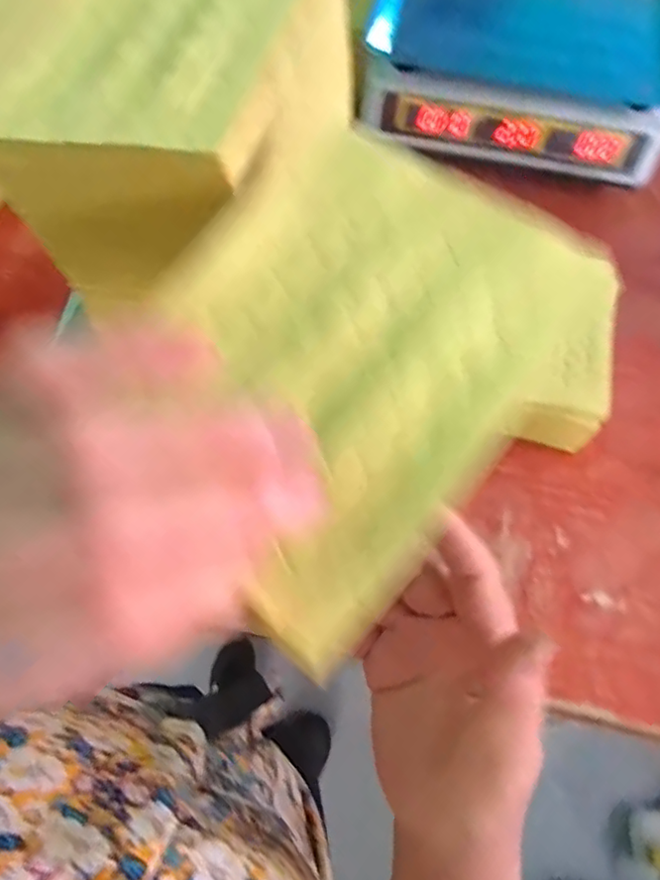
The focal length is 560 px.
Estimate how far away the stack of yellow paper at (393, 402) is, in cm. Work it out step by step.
Endpoints: (594, 251), (266, 633)
True span ≈ 16.2 cm
Span in the image = √((594 - 266)² + (633 - 251)²) = 503 px
Depth = focal length · true span / span in the image = 560 · 16.2 / 503 = 18.0 cm
